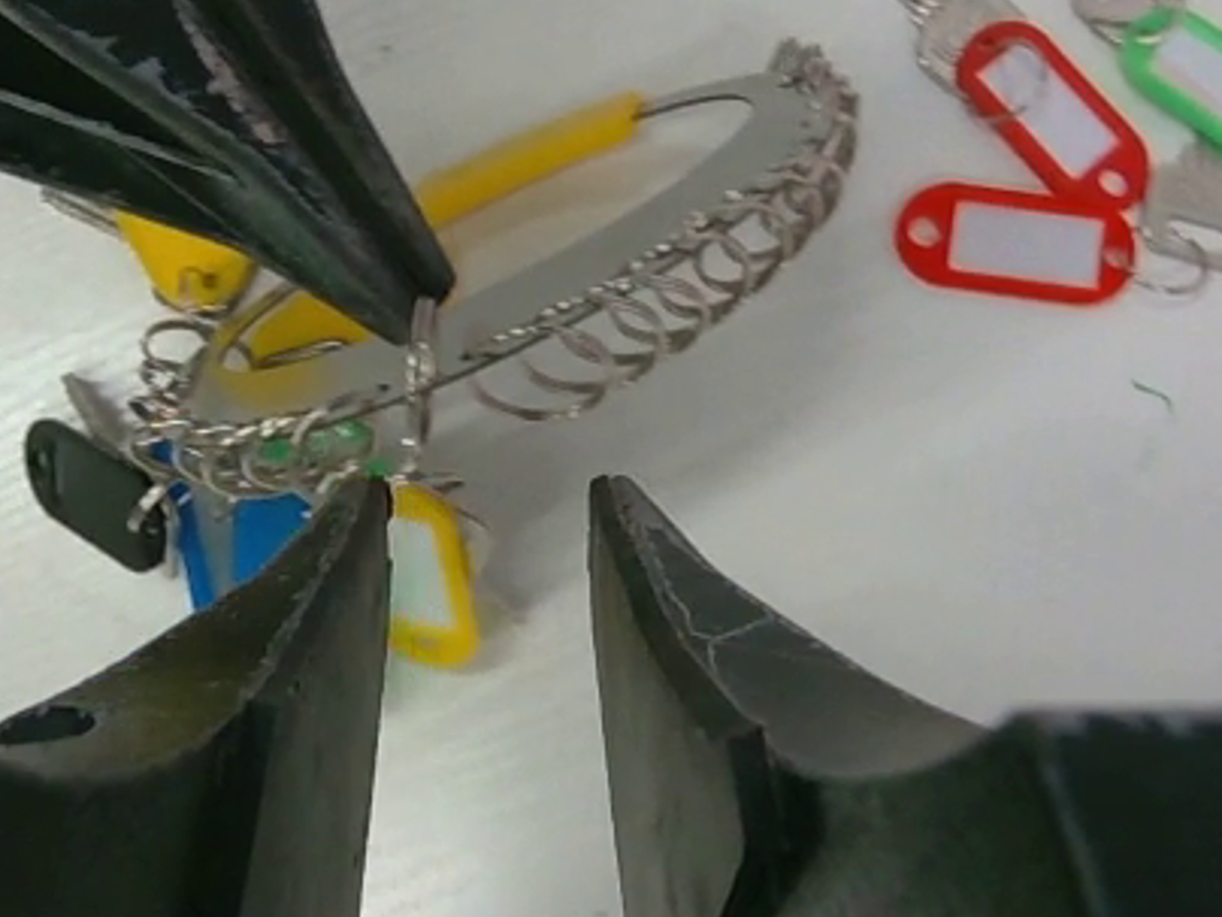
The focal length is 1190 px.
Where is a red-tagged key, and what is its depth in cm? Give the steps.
Location: (966, 237)
Edges: (896, 227), (1136, 259)
Size in the image = sqrt((1136 - 896)**2 + (259 - 227)**2) = 242 px
Actual size ~ 4.9 cm
Depth = focal length * actual size / size in the image = 1190 * 4.9 / 242 = 24.1 cm
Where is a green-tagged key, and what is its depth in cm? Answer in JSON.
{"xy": [1181, 59], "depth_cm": 24.7}
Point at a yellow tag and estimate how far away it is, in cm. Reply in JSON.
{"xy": [449, 640], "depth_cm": 22.2}
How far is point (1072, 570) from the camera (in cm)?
23.2
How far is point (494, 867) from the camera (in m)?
0.227
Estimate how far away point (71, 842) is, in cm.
4.5
